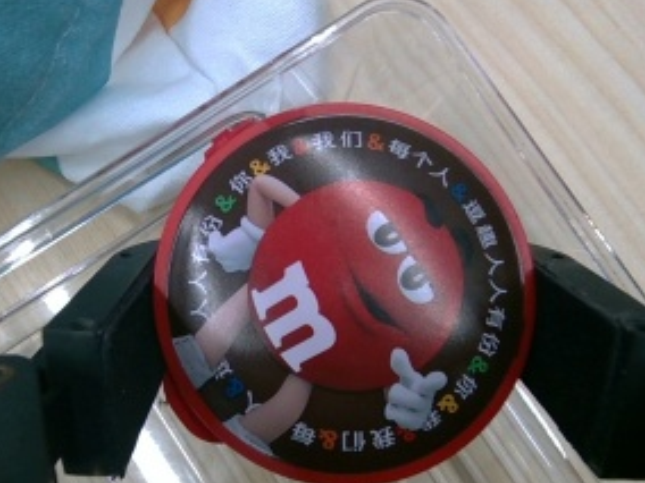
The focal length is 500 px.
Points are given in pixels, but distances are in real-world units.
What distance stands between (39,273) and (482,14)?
0.583 ft

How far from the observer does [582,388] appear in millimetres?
76

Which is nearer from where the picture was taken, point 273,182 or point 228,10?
point 273,182

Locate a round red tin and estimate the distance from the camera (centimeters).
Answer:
[344, 293], 7.5 centimeters

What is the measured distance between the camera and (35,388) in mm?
58

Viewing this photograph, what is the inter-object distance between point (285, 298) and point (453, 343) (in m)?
0.03

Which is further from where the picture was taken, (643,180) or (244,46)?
(643,180)

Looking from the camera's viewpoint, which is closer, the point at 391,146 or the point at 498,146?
the point at 391,146

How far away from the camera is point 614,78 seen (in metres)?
0.18

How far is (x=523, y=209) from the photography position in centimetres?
17.3

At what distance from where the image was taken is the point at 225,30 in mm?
142

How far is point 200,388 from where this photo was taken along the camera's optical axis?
2.98 inches

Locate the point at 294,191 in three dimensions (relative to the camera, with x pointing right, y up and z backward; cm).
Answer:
(-0.4, 0.8, -7.5)

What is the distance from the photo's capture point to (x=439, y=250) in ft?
0.25

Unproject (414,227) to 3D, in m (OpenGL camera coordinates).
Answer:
(0.014, 0.002, -0.076)

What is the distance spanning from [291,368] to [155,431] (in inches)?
3.85

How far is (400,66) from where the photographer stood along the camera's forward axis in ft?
0.57

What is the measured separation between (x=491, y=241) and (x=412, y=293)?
0.01 metres
